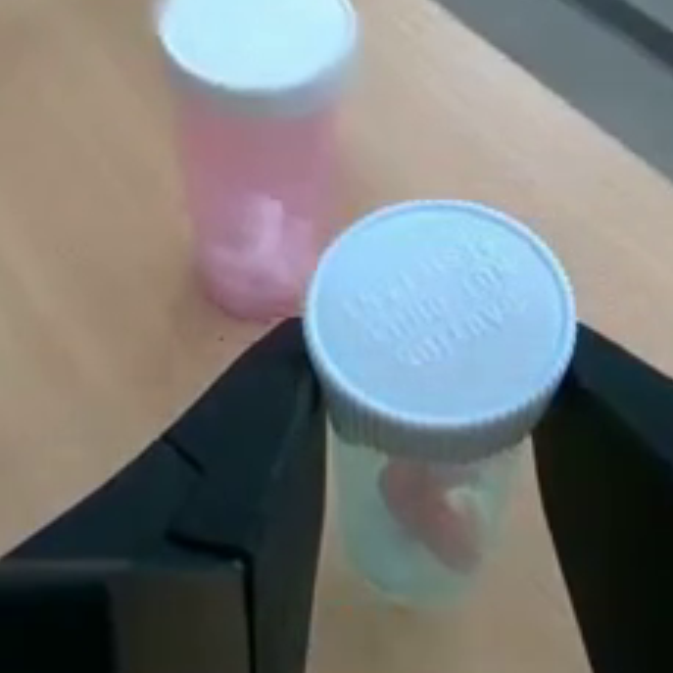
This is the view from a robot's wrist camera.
The distance between the camera and the white cap at (x=439, y=298) comes out to 9cm.
The camera depth at the pink bottle at (x=257, y=22) is 13cm.
